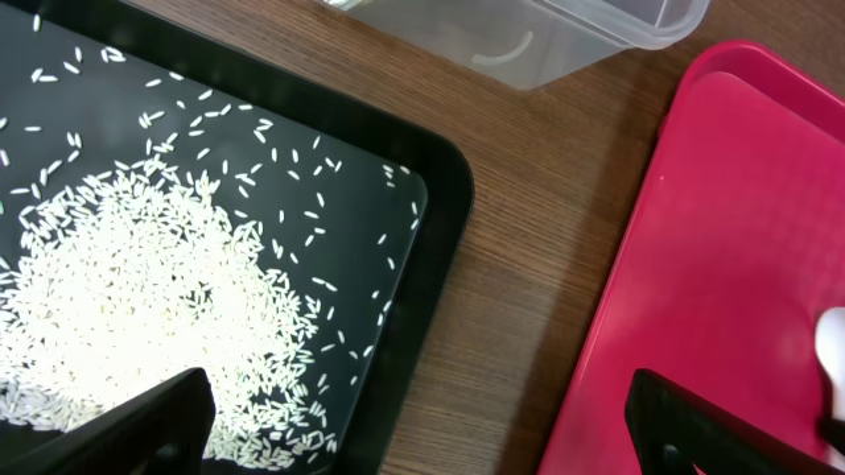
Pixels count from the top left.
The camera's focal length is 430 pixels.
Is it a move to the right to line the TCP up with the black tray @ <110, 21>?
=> No
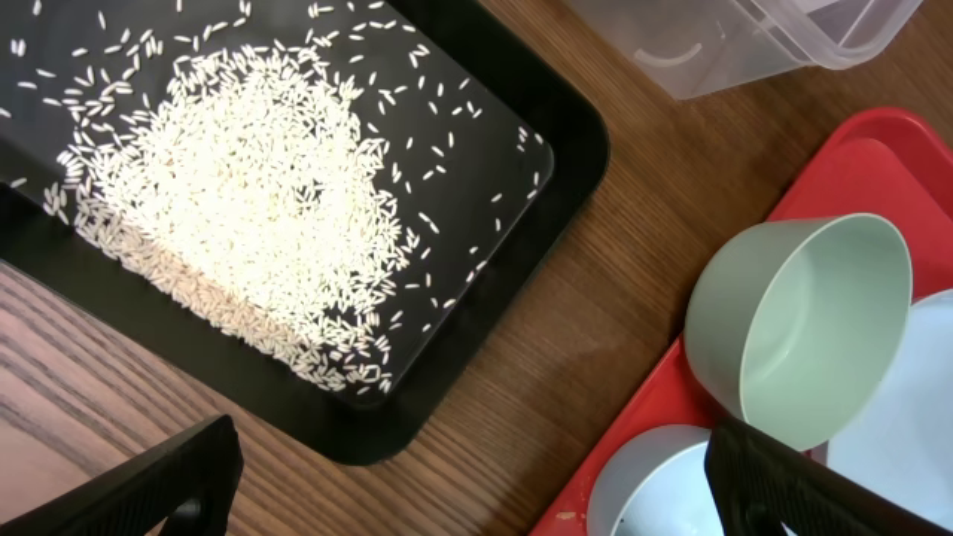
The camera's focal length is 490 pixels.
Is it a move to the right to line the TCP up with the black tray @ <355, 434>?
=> No
